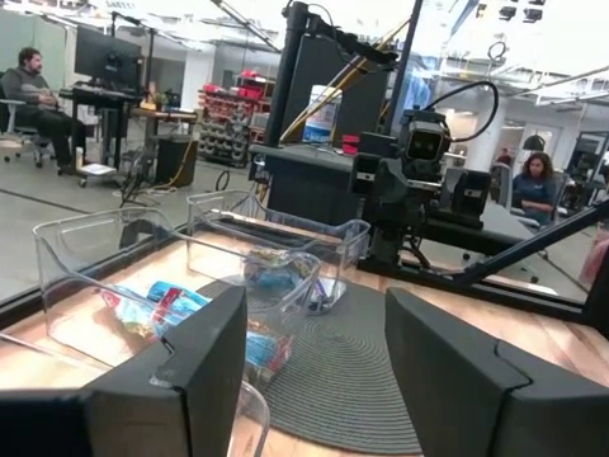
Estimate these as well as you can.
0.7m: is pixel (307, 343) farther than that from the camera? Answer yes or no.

no

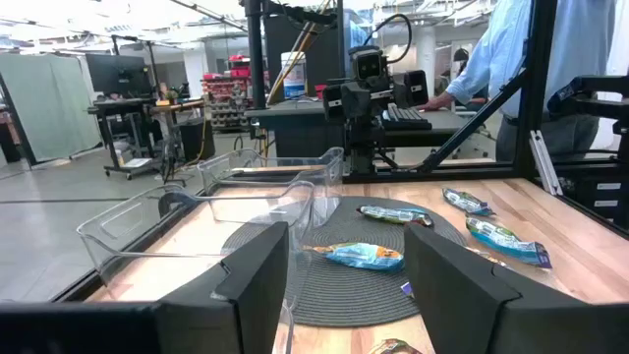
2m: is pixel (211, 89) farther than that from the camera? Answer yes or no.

yes

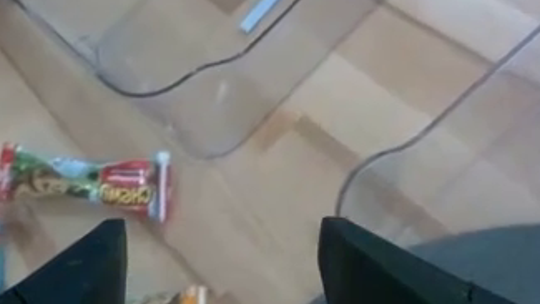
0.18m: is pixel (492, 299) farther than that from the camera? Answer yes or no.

no

